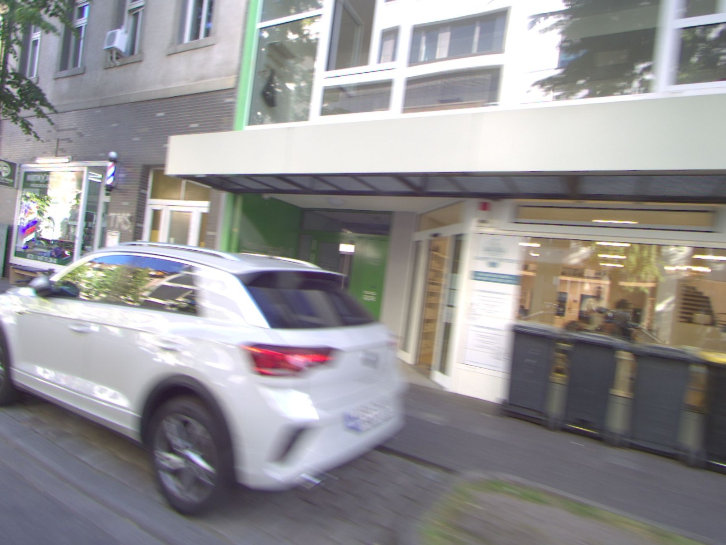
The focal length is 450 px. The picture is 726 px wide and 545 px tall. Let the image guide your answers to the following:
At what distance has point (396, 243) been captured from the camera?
8.57m

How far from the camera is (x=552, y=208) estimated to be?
578 cm

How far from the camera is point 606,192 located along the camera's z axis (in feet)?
17.1

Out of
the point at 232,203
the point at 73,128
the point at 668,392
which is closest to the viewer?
the point at 668,392

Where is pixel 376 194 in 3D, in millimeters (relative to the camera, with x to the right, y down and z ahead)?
(187, -1091, 6605)

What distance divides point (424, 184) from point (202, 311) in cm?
416

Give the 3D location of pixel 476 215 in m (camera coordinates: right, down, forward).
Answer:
(1.51, -0.72, 6.11)

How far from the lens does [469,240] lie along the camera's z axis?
6.14 metres

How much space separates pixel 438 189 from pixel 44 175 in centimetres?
1096

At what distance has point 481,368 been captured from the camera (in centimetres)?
596

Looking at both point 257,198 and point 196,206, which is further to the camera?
point 196,206

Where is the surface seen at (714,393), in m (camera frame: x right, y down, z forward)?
(3.28, 1.09, 4.33)

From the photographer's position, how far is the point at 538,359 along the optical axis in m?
5.04

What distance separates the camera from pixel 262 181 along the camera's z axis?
8.47 metres

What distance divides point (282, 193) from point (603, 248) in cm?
474

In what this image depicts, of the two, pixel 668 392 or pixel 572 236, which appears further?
pixel 572 236

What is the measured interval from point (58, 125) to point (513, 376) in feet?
41.0

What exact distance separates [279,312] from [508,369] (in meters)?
3.92

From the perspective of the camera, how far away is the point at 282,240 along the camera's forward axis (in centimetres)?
928

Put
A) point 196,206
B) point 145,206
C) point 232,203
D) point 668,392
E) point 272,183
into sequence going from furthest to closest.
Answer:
point 145,206 > point 196,206 > point 232,203 > point 272,183 > point 668,392

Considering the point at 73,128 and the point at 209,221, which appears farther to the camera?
the point at 73,128

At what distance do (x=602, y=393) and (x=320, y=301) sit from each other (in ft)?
11.3

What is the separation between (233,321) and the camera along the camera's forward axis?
2.62 metres
